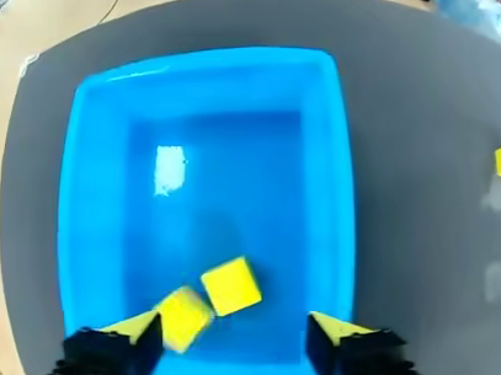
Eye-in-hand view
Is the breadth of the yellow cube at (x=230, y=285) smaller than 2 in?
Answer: Yes
